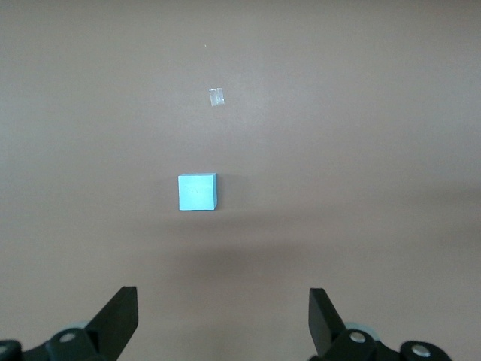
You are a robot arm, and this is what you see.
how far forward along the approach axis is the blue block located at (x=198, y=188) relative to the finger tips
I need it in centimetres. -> 34.4 cm
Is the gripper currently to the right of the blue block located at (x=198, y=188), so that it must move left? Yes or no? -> yes
